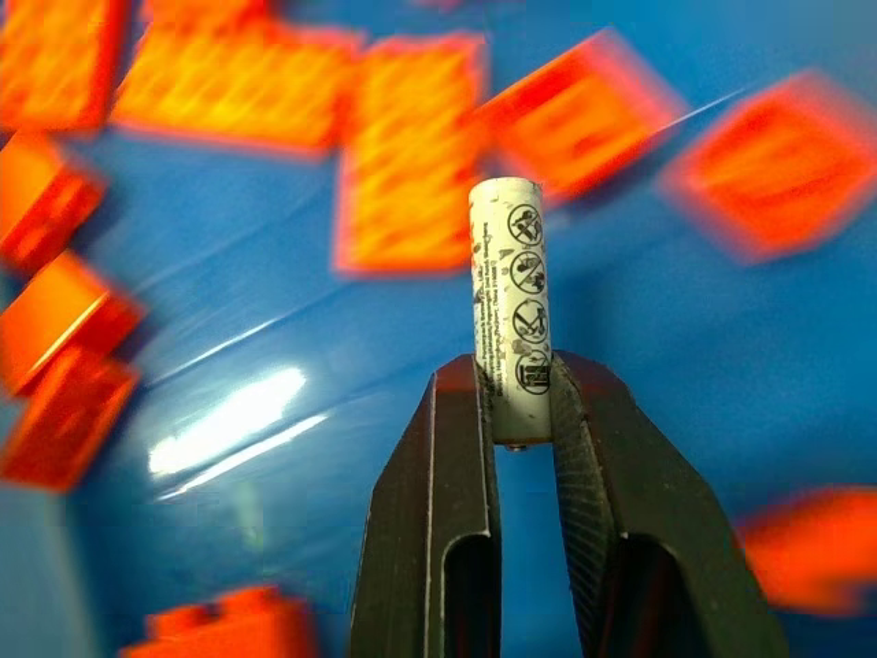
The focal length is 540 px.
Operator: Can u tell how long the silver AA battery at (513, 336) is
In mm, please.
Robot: 48
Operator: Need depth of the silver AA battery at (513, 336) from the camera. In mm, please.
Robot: 94
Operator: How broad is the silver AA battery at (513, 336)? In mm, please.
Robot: 13
